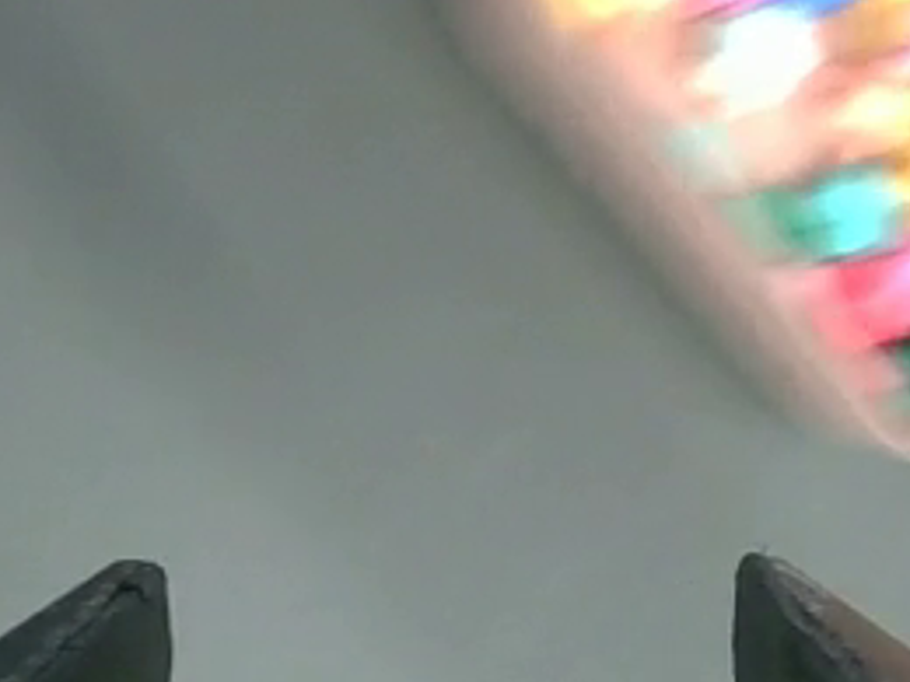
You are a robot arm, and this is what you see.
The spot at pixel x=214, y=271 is 0 cm above the work surface.
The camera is 28 cm above the work surface.
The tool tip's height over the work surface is 15 cm.
